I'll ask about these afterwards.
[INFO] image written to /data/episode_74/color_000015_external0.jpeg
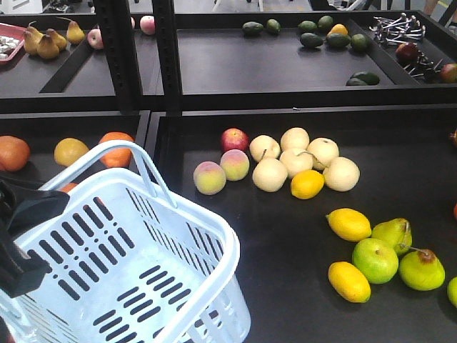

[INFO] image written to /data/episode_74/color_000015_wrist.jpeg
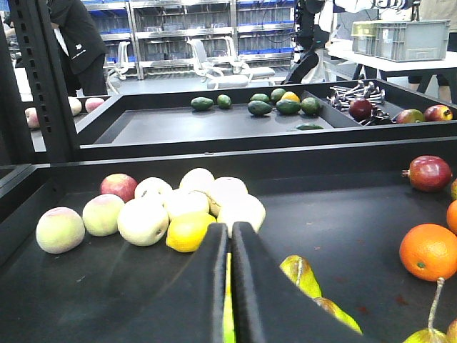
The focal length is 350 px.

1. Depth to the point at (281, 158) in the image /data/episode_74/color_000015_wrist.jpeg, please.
Close to 83.4 cm.
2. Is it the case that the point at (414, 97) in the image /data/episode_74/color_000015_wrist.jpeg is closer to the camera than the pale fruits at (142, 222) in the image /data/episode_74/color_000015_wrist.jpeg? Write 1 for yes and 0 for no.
0
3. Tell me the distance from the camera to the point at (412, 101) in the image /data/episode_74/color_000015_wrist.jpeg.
Depth: 129.4 cm.
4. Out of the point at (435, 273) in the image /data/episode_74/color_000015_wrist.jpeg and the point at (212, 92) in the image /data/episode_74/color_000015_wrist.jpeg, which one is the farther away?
The point at (212, 92) in the image /data/episode_74/color_000015_wrist.jpeg, it's more distant.
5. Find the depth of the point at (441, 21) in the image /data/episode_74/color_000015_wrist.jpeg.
196.2 cm.
